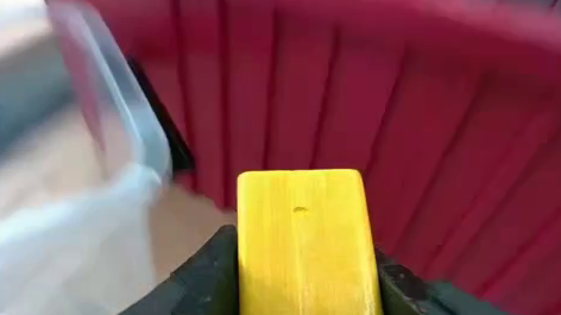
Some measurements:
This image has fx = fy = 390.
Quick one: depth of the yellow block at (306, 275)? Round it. 0.09 m
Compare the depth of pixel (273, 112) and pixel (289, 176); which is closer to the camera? Pixel (289, 176)
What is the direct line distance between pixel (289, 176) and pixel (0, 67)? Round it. 0.42 m
